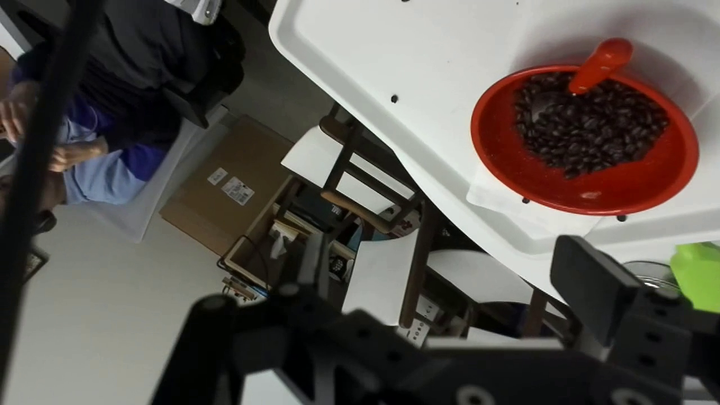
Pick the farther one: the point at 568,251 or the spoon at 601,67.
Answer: spoon at 601,67
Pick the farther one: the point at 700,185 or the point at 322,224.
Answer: point at 322,224
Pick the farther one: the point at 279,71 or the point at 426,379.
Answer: point at 279,71
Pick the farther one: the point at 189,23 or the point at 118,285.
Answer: point at 118,285
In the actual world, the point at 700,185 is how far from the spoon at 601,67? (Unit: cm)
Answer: 18.6
